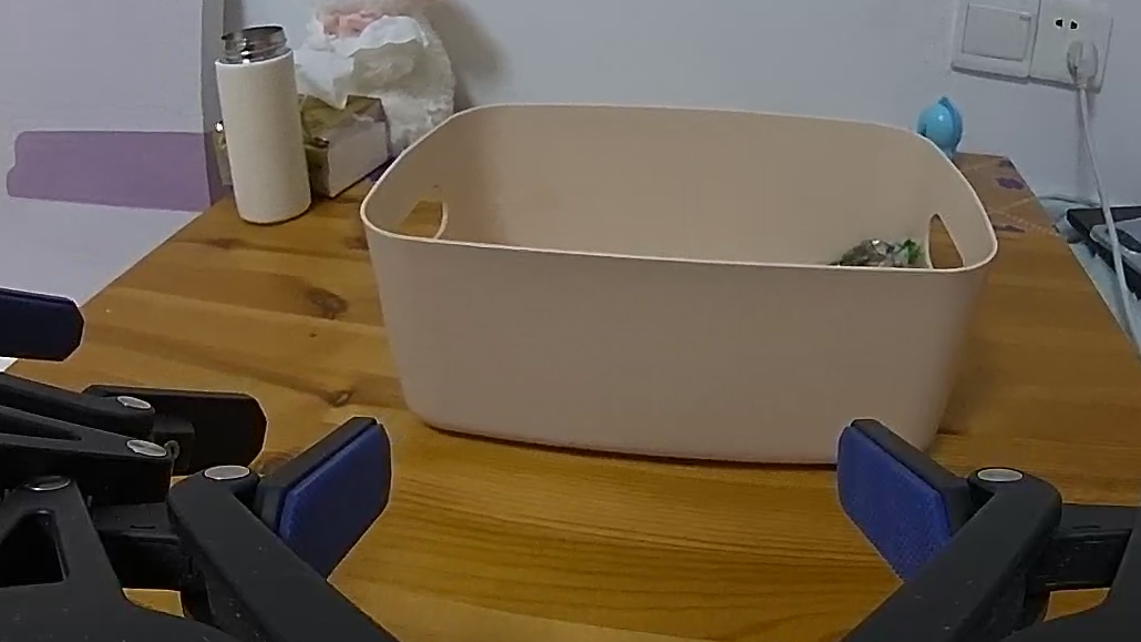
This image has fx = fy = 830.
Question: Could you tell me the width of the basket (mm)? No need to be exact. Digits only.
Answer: 264

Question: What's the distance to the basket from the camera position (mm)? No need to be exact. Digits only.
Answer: 334

